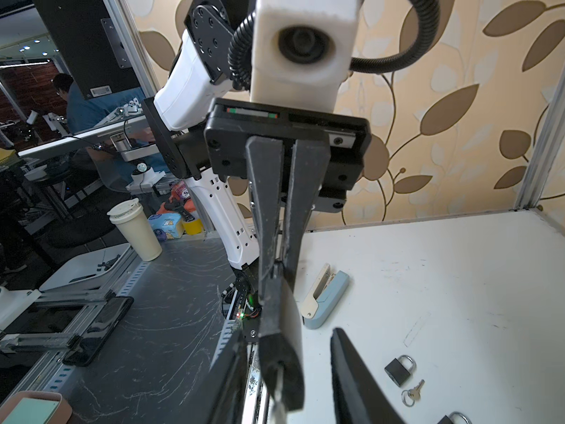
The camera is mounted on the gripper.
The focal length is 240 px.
(1) Find the distance between point [278, 290] and the camera. Answer in a sentence.
Solution: I'd estimate 0.095 m.
(2) Find the distance between point [212, 178] and the camera. Answer in a sentence.
Solution: I'd estimate 0.443 m.
(3) Find the distance between point [155, 280] and the camera. Answer in a sentence.
Solution: I'd estimate 0.742 m.
(4) Find the distance between point [471, 263] and the camera. Answer in a sentence.
Solution: I'd estimate 0.563 m.
